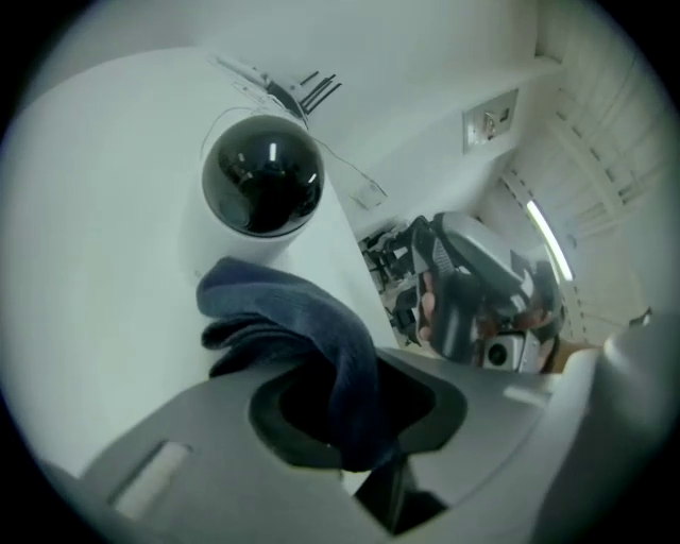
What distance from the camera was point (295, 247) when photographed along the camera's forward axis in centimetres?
19.1

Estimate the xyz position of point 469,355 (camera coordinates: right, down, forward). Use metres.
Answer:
(0.106, 0.072, 0.108)

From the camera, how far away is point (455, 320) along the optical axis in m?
0.113

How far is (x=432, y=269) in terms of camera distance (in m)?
0.121

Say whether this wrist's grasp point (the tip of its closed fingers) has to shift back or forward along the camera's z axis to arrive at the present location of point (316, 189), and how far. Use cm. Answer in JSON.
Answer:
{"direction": "back", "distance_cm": 3.2}

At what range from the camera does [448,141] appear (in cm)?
82.2

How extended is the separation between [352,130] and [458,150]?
887 millimetres

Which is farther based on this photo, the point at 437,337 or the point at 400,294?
the point at 400,294

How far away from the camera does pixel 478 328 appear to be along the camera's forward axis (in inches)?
4.25

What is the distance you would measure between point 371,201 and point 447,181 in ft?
2.764

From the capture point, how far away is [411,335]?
3.728 ft

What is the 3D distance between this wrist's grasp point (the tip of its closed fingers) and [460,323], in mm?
87

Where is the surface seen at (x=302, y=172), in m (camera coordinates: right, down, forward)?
(-0.021, -0.049, 0.070)

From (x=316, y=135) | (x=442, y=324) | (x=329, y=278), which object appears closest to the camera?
(x=442, y=324)

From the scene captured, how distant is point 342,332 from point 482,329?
0.123m

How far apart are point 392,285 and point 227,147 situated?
7.146 feet

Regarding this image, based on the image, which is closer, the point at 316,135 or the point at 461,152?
the point at 316,135

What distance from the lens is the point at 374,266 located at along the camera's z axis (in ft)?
6.939

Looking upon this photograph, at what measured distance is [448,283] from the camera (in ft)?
0.371

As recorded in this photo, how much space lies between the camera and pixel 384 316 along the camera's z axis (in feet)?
0.945

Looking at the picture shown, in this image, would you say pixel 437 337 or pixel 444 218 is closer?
pixel 444 218

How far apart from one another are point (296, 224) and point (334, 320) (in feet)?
0.207

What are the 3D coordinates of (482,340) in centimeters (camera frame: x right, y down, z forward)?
(11.9, 6.0, 10.7)

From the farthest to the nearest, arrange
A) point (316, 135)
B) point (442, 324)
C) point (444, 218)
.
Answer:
point (316, 135)
point (442, 324)
point (444, 218)

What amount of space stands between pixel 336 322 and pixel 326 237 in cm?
19.4

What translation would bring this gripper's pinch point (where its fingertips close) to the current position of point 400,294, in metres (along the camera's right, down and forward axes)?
(0.453, 0.144, 1.197)

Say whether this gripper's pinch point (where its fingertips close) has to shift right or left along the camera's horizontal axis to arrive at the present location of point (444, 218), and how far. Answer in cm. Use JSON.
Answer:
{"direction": "right", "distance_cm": 5.9}
